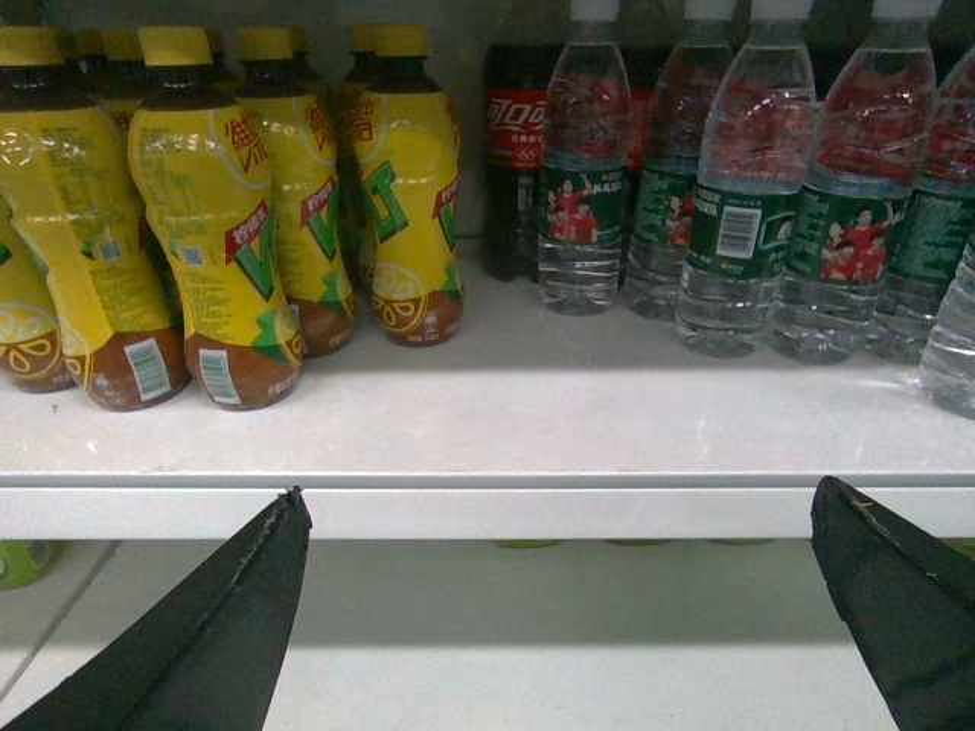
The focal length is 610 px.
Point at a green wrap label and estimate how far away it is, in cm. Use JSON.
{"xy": [739, 232], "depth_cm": 38.4}
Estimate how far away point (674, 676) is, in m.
0.497
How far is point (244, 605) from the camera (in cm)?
7.7
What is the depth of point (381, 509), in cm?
32.1
